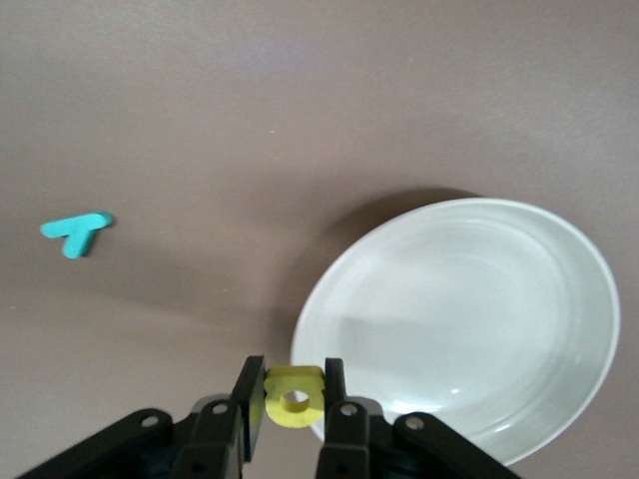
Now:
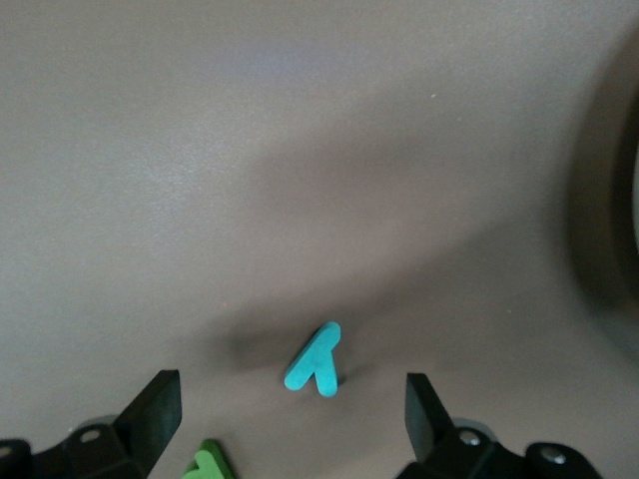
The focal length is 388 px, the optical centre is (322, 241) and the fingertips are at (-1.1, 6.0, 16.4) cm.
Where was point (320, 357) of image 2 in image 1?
[79, 229]
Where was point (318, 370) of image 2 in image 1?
[72, 235]
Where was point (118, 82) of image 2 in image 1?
out of view
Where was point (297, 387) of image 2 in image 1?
[48, 235]
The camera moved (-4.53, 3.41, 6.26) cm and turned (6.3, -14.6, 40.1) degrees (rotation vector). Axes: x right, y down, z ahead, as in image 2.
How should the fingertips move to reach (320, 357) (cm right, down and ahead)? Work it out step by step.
Match in image 1: (79, 229)
Lens distortion: small
Corrected for the turn = (79, 229) rotated by (-6.3, 14.6, -40.1) degrees = (247, 382)
Disparity in x = 247 - 320 = -73 px
Pixels from centre = 247 - 322 = -75 px
Depth = (focal length · move right - pixels from centre · move ahead) / disparity = (388 · (-4.53) - (-75) · 6.26) / (-73) = (-1757.64 - (-469.5)) / (-73) = -1288.14 / (-73) = 17.6 cm
Right of the camera = (x - centre x) · depth / focal length = (320 - 322) · 17.6 / 388 = -0.1 cm
Down from the camera = (y - centre y) · depth / focal length = (357 - 241) · 17.6 / 388 = 5.3 cm
From the fingertips = (right, down, depth) - fingertips = (-0.1, 5.3, 17.6) - (-1.1, 6.0, 16.4) = (1.0, -0.7, 1.2) cm
If I closed now, would that point be between the fingertips? maybe
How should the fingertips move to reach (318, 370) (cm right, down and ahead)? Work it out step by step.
Match in image 1: (72, 235)
Lens distortion: small
Corrected for the turn = (72, 235) rotated by (-6.3, 14.6, -40.1) degrees = (245, 391)
Disparity in x = 245 - 318 = -73 px
Pixels from centre = 245 - 322 = -77 px
Depth = (focal length · move right - pixels from centre · move ahead) / disparity = (388 · (-4.53) - (-77) · 6.26) / (-73) = (-1757.64 - (-482.02)) / (-73) = -1275.62 / (-73) = 17.5 cm
Right of the camera = (x - centre x) · depth / focal length = (318 - 322) · 17.5 / 388 = -0.2 cm
Down from the camera = (y - centre y) · depth / focal length = (370 - 241) · 17.5 / 388 = 5.8 cm
From the fingertips = (right, down, depth) - fingertips = (-0.2, 5.8, 17.5) - (-1.1, 6.0, 16.4) = (0.9, -0.2, 1.1) cm
If I closed now, would that point be between the fingertips? maybe
